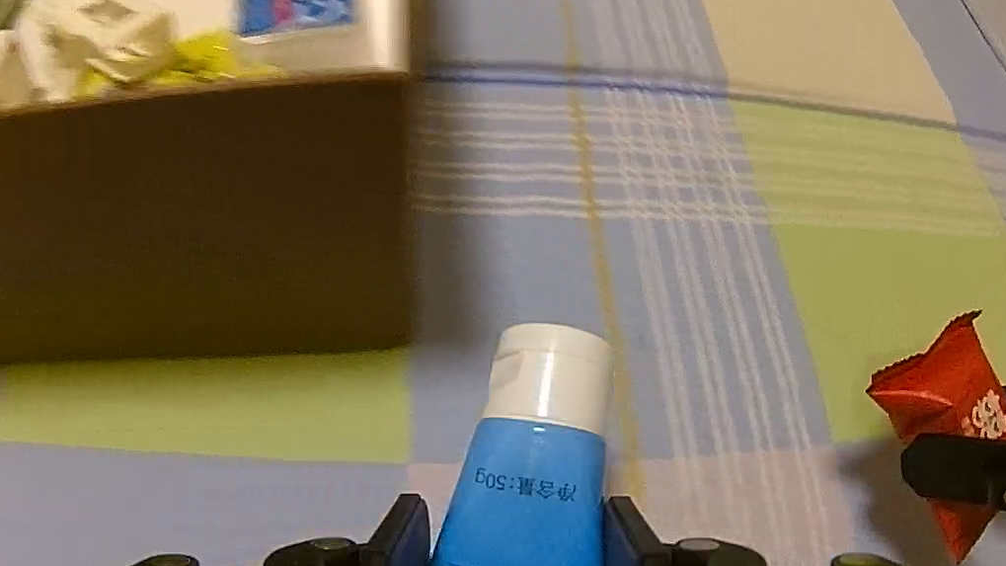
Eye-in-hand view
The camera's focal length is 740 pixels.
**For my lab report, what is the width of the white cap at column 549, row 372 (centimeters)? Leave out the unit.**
2.6

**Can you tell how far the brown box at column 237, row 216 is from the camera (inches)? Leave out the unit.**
6.6

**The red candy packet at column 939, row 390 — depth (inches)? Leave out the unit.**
7.0

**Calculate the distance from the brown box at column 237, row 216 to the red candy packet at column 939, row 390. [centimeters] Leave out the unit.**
18.9

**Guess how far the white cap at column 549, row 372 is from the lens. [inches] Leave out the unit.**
6.1

